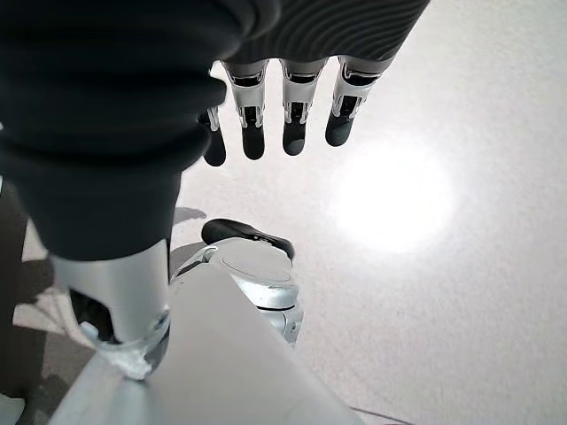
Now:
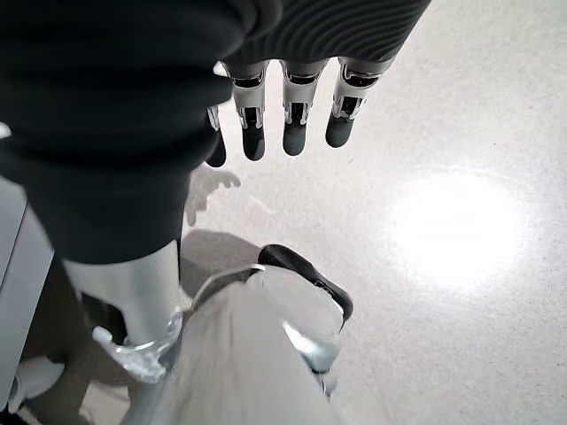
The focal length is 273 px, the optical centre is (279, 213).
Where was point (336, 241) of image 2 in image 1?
[267, 205]
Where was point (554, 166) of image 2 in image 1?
[418, 104]
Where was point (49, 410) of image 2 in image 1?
out of view
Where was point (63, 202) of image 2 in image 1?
on the gripper
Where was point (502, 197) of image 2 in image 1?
[387, 136]
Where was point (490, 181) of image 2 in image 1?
[375, 126]
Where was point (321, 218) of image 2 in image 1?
[249, 188]
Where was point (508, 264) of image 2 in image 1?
[405, 187]
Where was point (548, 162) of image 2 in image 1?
[413, 101]
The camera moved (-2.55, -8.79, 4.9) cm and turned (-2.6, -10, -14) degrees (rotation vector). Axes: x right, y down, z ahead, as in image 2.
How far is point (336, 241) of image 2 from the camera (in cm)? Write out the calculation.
Match in image 1: (267, 205)
Lens distortion: small
With the camera's turn undone = (267, 205) rotated by (2.6, 10, 14) degrees = (318, 196)
Disparity in y = 196 - 241 = -45 px
Pixels from centre = 196 - 213 = -17 px
Depth = (focal length · move down - pixels from centre · move ahead) / disparity = (273 · (-8.79) - (-17) · 4.9) / (-45) = (-2399.67 - (-83.3)) / (-45) = -2316.37 / (-45) = 51.5 cm
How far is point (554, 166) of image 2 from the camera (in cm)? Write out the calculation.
Match in image 1: (418, 104)
Lens distortion: small
With the camera's turn undone = (418, 104) rotated by (2.6, 10, 14) degrees = (516, 124)
Disparity in y = 124 - 166 = -42 px
Pixels from centre = 124 - 213 = -89 px
Depth = (focal length · move down - pixels from centre · move ahead) / disparity = (273 · (-8.79) - (-89) · 4.9) / (-42) = (-2399.67 - (-436.1)) / (-42) = -1963.57 / (-42) = 46.8 cm
